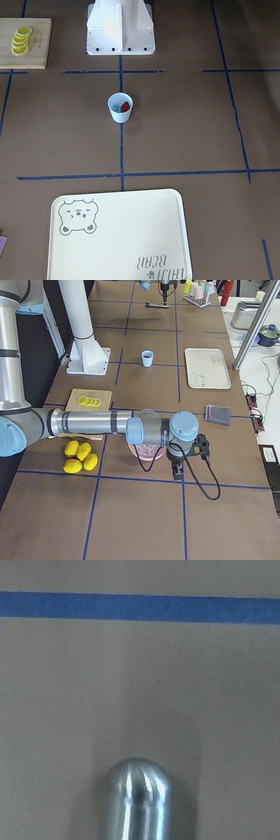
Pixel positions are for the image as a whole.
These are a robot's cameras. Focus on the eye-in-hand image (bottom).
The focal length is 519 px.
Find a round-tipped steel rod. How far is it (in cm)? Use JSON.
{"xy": [138, 833], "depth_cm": 17.4}
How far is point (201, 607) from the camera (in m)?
0.194
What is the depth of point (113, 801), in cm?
18.1
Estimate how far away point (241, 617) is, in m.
0.193
